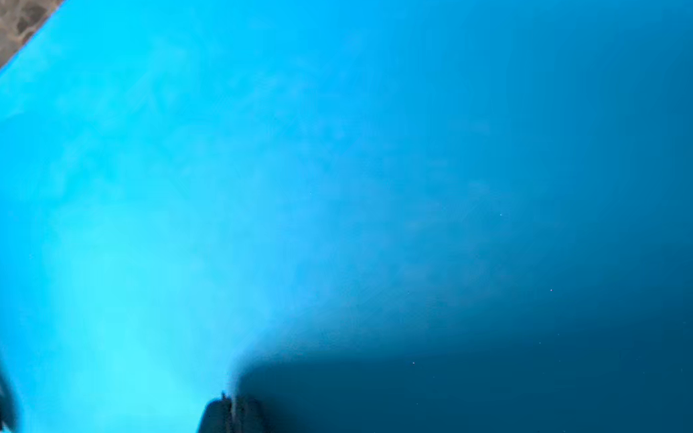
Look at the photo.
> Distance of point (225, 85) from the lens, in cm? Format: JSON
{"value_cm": 7.9}
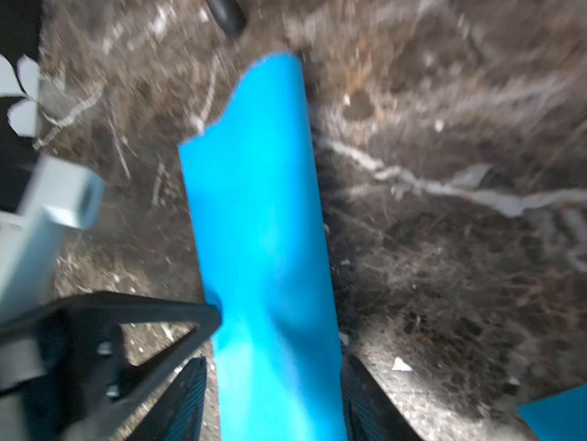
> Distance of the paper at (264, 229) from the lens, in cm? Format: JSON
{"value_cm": 13.5}
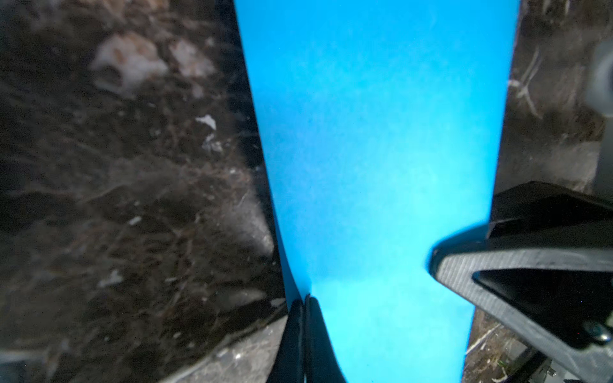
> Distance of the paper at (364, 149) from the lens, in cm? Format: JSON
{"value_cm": 8.1}
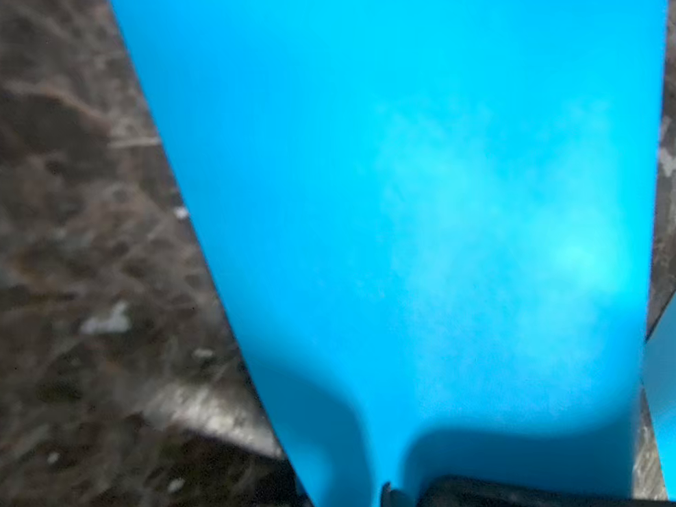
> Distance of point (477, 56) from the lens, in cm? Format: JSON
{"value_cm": 8.3}
